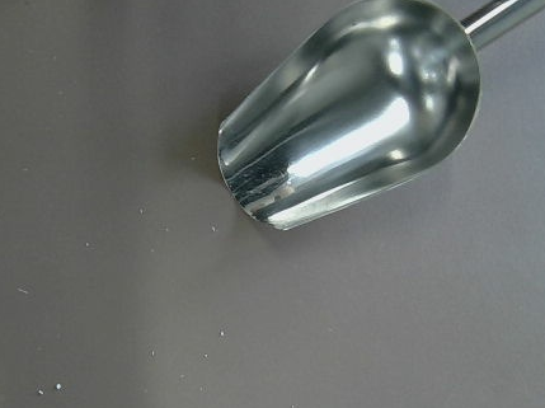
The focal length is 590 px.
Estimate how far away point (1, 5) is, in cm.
34.2
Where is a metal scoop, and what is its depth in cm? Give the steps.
Location: (353, 109)
Opposite edges: (355, 3), (471, 124)
Apparent span = sqrt((471 - 355)^2 + (124 - 3)^2) = 168 px
Physical span: about 8.8 cm
Distance = focal length * physical span / apparent span = 590 * 8.8 / 168 = 30.9 cm
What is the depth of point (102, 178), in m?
0.346
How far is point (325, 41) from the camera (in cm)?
31.5
